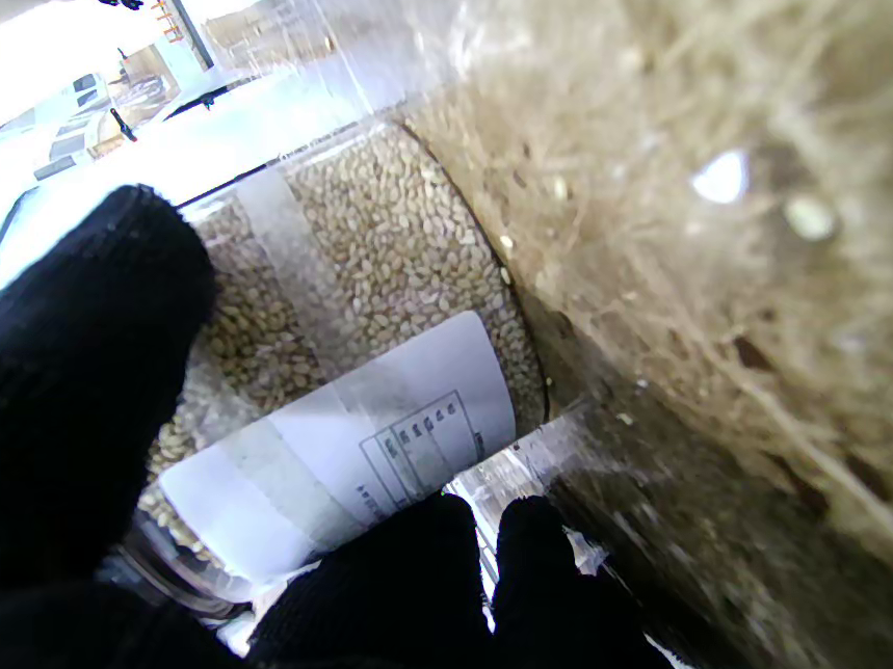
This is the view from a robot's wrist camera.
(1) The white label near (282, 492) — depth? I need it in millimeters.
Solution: 96 mm.
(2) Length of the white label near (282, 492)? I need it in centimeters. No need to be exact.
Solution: 6 cm.
